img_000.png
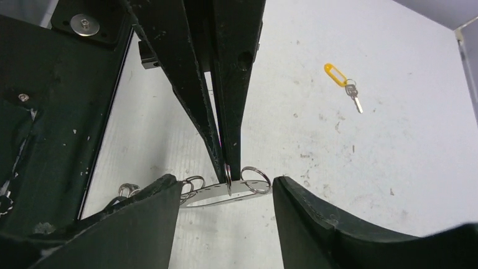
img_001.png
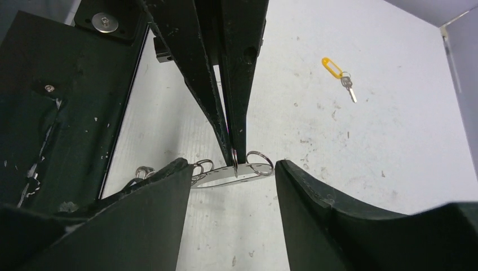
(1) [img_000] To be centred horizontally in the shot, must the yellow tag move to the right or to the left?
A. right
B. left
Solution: B. left
